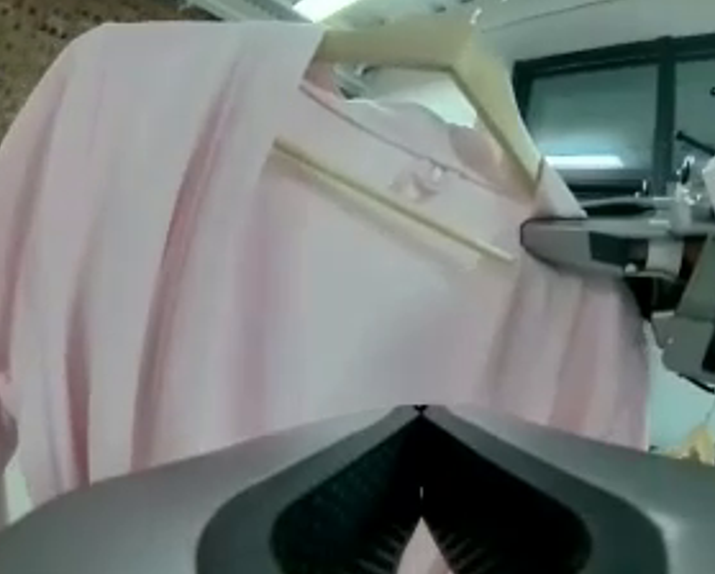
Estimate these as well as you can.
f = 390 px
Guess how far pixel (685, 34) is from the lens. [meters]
1.28 m
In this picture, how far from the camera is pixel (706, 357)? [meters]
0.18 m
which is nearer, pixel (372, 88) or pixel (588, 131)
Pixel (588, 131)
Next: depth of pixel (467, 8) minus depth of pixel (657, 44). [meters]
0.62 m
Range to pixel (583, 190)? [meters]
1.73 m
